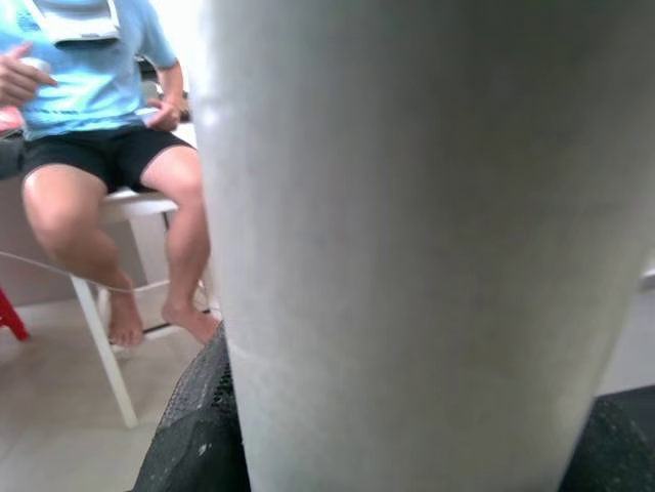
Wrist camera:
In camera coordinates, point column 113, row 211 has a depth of 0.996m.
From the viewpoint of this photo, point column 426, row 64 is 0.041m away.
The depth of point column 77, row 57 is 0.942m.
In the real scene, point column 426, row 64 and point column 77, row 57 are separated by 1.146m, point to point.
